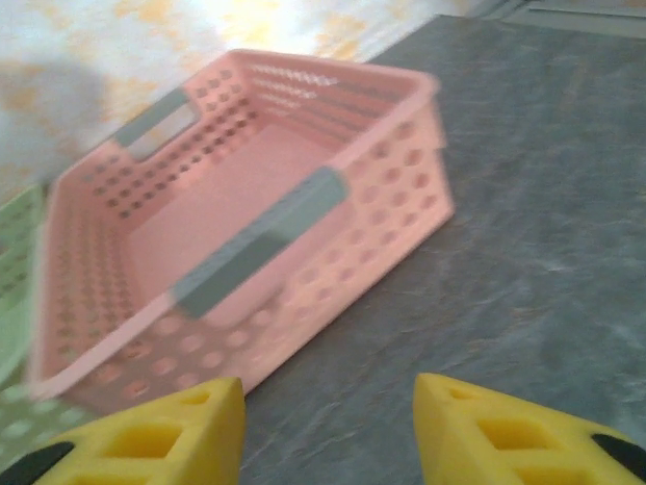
Query: i need the depth for the point at 407,19
Don't use digits.
Result: Forty-four centimetres.
Query: checking depth order, the pink basket at 249,202 or the point at 416,220 nearer the camera?
Result: The point at 416,220.
Query: Could you tell me how far apart the point at 577,393 and the point at 220,208 really are? Don't use digits.
Result: Twenty-nine centimetres.
